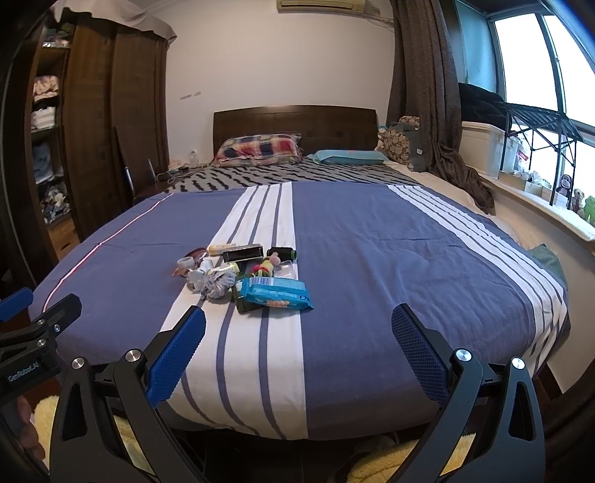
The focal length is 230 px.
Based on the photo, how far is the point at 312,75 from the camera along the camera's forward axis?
164.5 cm

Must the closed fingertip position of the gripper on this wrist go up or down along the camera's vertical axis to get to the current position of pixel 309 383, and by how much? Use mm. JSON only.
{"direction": "down", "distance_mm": 124}

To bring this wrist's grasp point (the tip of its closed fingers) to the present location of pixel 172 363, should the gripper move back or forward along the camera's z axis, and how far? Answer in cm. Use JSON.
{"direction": "back", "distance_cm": 5.8}

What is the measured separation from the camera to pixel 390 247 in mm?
467

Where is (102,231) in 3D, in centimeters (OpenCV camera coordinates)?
(-67.9, -4.6, 58.9)

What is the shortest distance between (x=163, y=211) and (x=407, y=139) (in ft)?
5.432

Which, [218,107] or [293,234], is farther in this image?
[218,107]

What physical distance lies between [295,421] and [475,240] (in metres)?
0.615

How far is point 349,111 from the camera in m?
1.749

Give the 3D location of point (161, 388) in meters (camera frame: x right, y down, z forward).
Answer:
(-0.049, 0.052, 0.060)

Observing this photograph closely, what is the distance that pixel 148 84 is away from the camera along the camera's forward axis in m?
1.365

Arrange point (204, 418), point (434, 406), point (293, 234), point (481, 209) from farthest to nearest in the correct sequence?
point (481, 209)
point (293, 234)
point (204, 418)
point (434, 406)

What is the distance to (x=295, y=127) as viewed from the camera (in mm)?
1805

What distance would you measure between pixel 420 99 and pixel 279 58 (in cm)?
126.3

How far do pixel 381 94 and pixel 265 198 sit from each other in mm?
1765

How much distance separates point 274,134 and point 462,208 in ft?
4.796

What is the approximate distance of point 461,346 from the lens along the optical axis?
23.6 cm

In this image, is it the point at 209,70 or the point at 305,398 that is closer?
the point at 305,398

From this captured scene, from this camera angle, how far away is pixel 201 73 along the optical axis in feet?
5.211

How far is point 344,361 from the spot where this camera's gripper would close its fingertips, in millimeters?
161

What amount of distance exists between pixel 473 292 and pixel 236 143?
1725 millimetres

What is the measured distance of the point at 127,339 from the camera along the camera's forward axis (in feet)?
0.826

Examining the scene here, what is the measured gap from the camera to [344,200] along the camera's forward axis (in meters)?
0.776

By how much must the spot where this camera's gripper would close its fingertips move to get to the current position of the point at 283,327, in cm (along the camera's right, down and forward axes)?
(-1.8, 6.9, 15.1)

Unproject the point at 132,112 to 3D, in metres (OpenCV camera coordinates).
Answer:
(-1.346, -1.087, 1.286)

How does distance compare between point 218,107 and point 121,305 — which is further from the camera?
point 218,107

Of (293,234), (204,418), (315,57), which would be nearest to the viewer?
(204,418)
